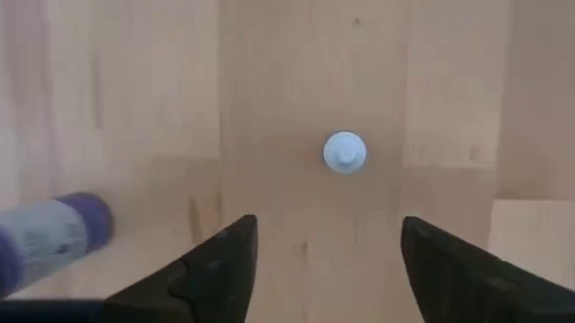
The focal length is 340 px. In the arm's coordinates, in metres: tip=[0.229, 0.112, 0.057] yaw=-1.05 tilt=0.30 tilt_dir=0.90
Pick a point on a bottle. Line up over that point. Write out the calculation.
Bottle: pixel (29, 240)
Spot straight below the gripper: (336, 209)
Gap right in the picture: about -0.121 m
Gap up in the picture: about -0.008 m
Picture right, in the arm's axes = (cos(yaw), sin(yaw)) = (cos(-1.05), sin(-1.05)) = (0.498, -0.867)
Picture up, in the arm's axes = (-sin(yaw), cos(yaw)) = (0.867, 0.498)
Move = gap right * picture right + gap up * picture up = -0.121 * (0.498, -0.867) + (-0.008) * (0.867, 0.498) = (-0.067, 0.101) m
New position = tip + move = (0.229, 0.112) + (-0.067, 0.101) = (0.162, 0.213) m
Distance to move = sqrt((-0.067)^2 + 0.101^2) = 0.121 m
Lined up already (within 0.02 m)? 0.121 >= 0.02, so no
